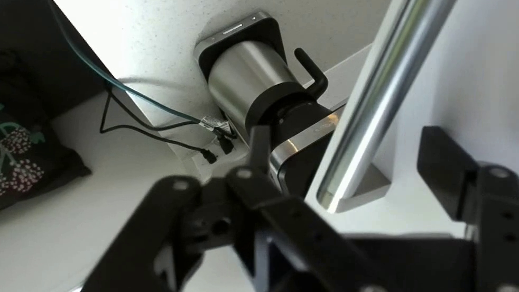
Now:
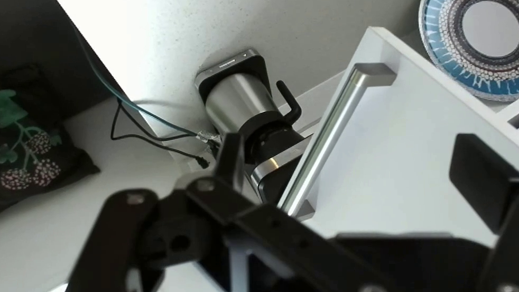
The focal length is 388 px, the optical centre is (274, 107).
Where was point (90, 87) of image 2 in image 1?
[80, 79]
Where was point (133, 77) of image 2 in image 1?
[116, 47]
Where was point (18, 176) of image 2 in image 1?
out of view
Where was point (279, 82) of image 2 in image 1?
[297, 50]
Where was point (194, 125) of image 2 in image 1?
[196, 109]
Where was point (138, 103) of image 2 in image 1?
[125, 81]
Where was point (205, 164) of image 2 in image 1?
[212, 158]
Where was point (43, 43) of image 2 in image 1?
[18, 25]
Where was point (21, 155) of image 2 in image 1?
out of view
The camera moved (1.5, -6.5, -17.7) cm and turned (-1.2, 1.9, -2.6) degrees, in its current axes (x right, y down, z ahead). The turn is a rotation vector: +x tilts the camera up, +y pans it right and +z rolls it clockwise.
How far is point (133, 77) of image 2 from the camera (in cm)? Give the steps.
Same point in image 1: (116, 47)
Lens distortion: small
With the camera's turn undone = (116, 47) rotated by (1.2, -1.9, 2.6) degrees = (103, 30)
Parallax in y = 30 - 77 = -47 px
Pixels from centre = 30 - 107 = -77 px
Depth = (focal length · move down - pixels from centre · move ahead) / parallax = (388 · (-6.5) - (-77) · (-17.7)) / (-47) = (-2522 - 1362.9) / (-47) = -3884.9 / (-47) = 82.7 cm
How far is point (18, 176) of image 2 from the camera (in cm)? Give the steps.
Same point in image 1: out of view, so can't triangulate
Depth by eye ≈ 100.3 cm
